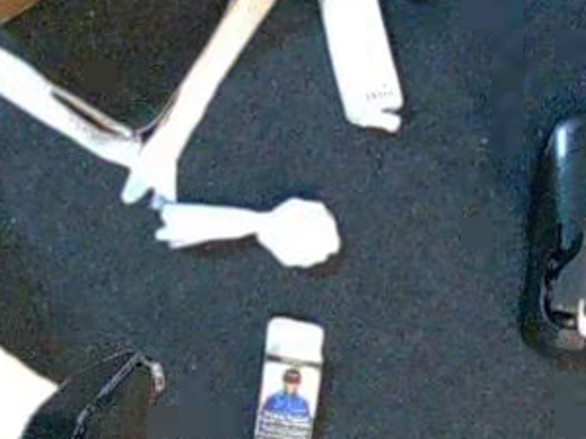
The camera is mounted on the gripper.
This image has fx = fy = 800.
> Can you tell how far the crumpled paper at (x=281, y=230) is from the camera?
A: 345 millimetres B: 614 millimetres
B
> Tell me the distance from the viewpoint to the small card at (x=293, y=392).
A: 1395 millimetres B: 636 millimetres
B
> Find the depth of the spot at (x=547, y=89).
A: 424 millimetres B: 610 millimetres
B
